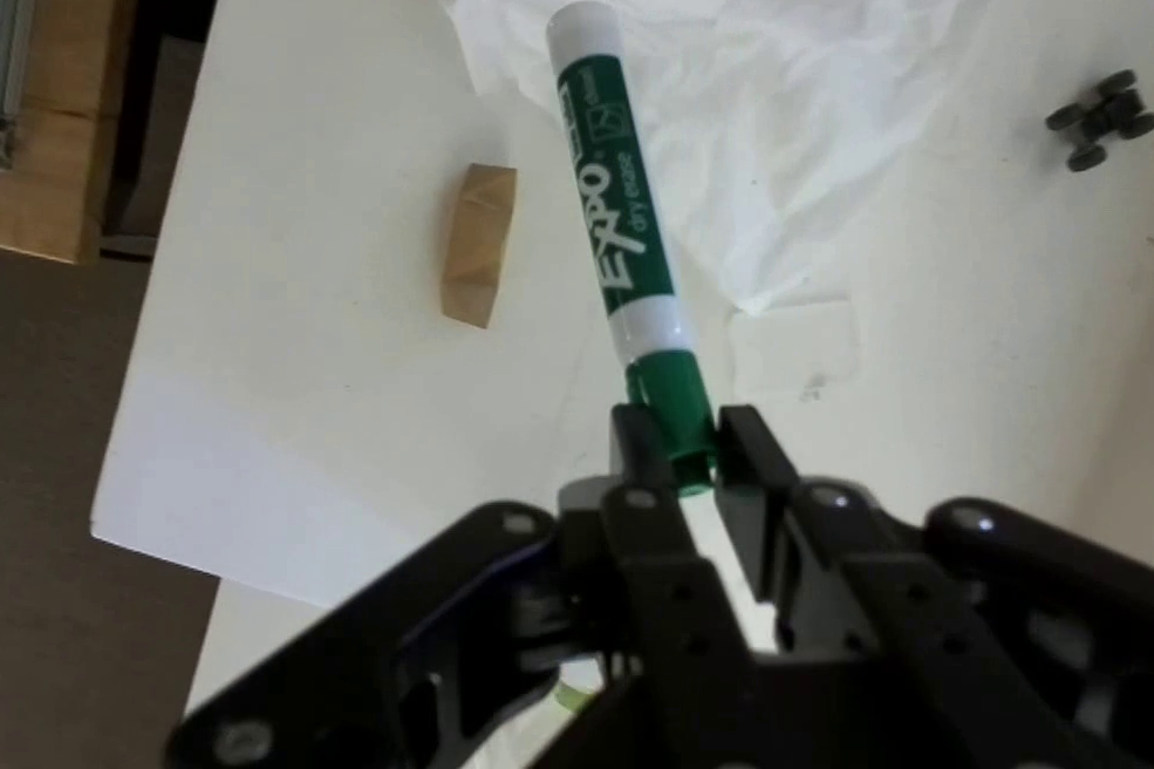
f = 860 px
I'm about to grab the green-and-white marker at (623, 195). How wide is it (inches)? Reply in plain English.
To fit around the green-and-white marker at (623, 195), the fingers should spread 0.6 in.
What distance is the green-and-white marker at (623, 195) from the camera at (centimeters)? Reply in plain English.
The depth of the green-and-white marker at (623, 195) is 19.2 cm.
